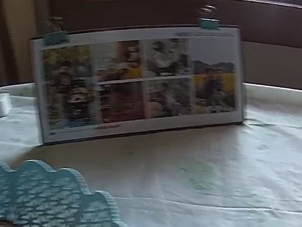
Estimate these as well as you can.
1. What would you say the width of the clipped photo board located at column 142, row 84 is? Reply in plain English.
14.1cm
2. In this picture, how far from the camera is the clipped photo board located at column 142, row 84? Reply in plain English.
Close to 39.5cm.
